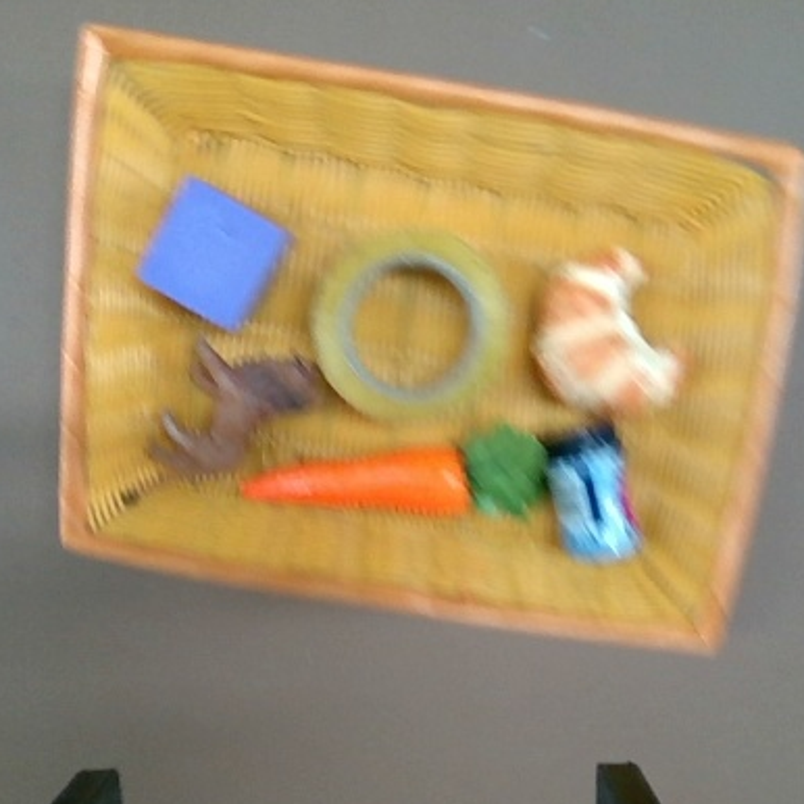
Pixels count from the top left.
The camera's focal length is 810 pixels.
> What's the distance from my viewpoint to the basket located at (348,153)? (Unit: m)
0.474 meters
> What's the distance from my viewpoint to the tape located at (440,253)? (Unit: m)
0.465 meters
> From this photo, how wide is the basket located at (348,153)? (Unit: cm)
40.0 centimeters
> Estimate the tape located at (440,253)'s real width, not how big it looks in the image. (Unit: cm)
11.6 centimeters
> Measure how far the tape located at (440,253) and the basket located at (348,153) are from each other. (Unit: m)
0.082 meters
